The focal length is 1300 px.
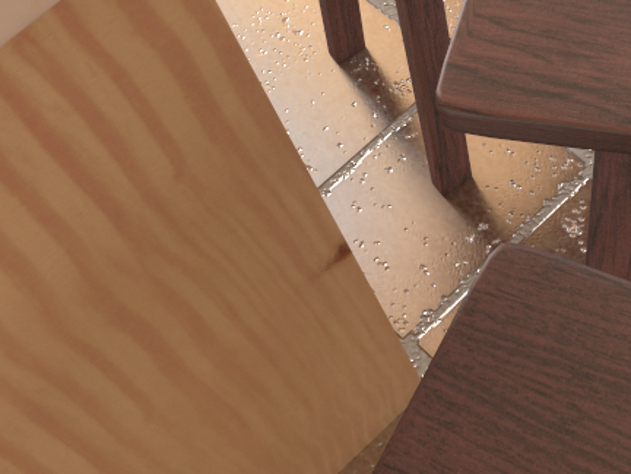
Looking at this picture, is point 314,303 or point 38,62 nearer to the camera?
point 38,62

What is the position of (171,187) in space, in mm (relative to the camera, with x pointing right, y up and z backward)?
(-122, 42, -1133)

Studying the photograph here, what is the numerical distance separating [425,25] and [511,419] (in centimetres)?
92

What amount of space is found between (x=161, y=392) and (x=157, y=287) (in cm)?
15

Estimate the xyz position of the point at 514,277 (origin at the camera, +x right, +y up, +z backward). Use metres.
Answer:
(0.12, -0.02, -0.78)

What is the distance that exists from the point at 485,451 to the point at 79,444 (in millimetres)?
633

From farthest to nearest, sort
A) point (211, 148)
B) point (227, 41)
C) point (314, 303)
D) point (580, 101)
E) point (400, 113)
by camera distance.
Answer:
point (400, 113)
point (314, 303)
point (211, 148)
point (227, 41)
point (580, 101)

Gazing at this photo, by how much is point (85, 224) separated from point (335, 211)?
0.81 meters

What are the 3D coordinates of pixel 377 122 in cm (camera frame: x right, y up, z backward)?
(9, 17, -193)

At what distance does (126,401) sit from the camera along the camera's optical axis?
128cm

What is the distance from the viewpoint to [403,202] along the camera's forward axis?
6.06ft

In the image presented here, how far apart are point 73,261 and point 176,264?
0.12 meters

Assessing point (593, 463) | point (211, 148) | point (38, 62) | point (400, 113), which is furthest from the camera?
point (400, 113)

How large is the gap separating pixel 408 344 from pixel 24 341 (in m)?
0.71

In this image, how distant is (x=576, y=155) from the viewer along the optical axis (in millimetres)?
1804

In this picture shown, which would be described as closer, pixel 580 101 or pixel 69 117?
pixel 580 101

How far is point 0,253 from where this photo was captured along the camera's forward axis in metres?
1.05

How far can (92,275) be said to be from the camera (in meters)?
1.14

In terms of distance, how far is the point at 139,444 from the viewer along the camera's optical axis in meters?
1.34

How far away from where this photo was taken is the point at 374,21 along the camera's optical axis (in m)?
2.02

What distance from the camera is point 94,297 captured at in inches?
45.5

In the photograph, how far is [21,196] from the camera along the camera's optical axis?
40.4 inches

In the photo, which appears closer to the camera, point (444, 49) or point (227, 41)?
point (227, 41)
